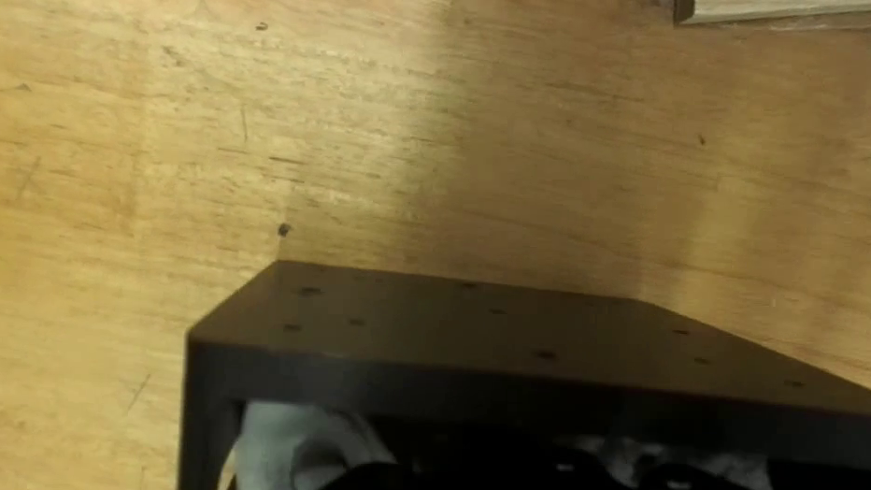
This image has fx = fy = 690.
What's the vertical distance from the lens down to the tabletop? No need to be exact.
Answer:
249 mm
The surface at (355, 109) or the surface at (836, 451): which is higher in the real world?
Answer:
the surface at (836, 451)
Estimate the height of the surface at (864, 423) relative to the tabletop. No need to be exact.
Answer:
137 mm
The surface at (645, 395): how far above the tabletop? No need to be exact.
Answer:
137 mm
